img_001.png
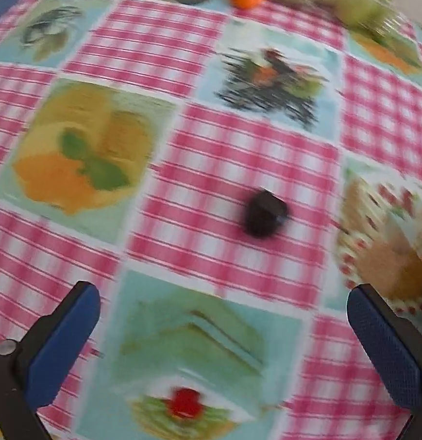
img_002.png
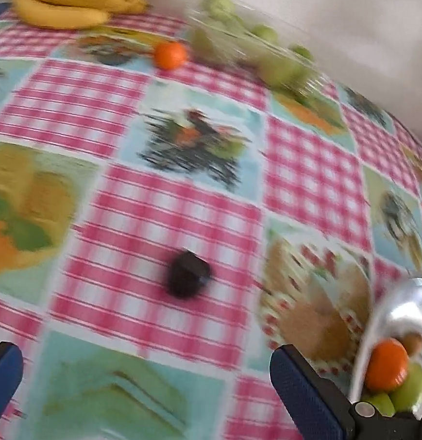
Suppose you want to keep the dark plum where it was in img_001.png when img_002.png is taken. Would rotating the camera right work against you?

yes

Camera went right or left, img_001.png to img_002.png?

right

